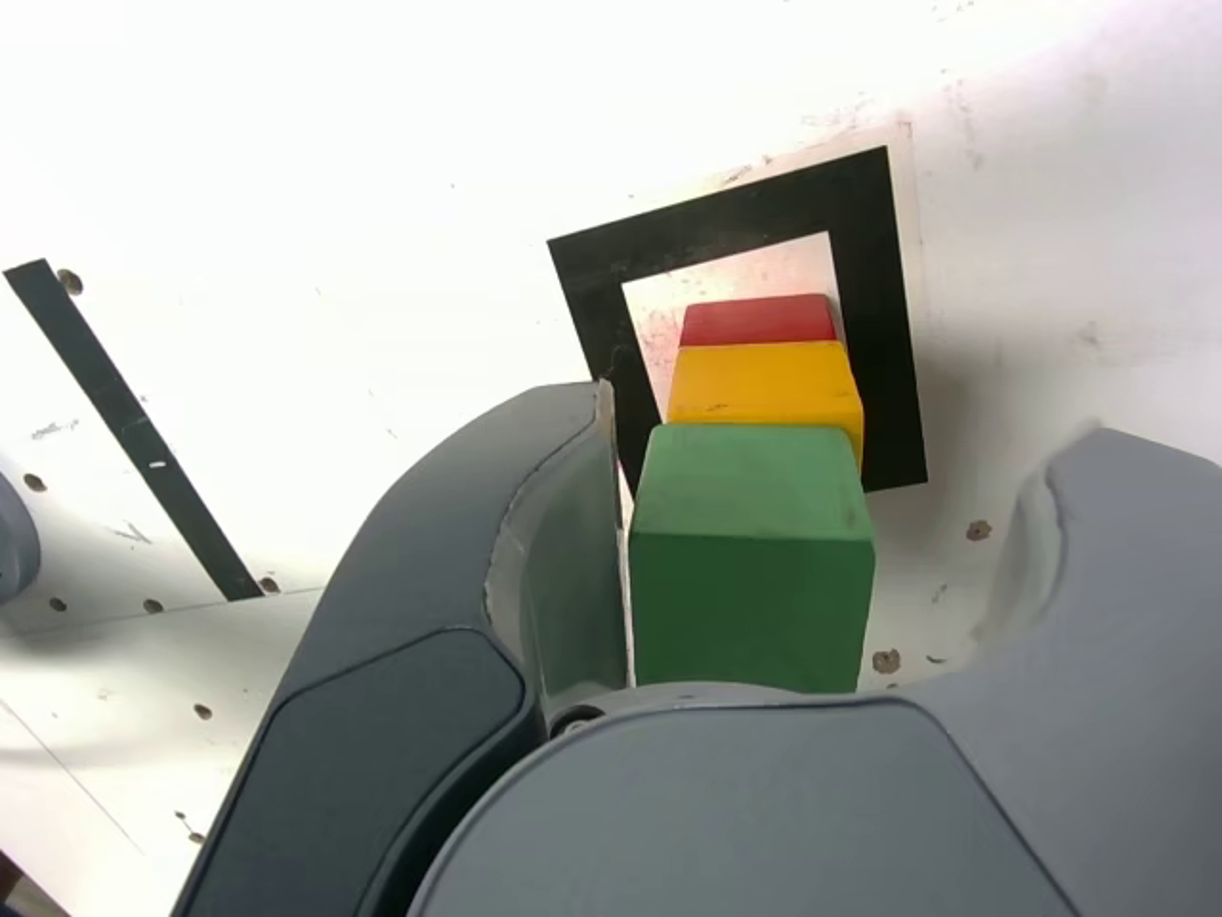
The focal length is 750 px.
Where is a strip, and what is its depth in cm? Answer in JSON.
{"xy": [125, 423], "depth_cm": 28.2}
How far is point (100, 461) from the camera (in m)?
0.29
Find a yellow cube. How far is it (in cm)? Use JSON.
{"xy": [760, 390], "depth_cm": 16.8}
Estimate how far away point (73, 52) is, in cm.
21.6
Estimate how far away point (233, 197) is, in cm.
23.1
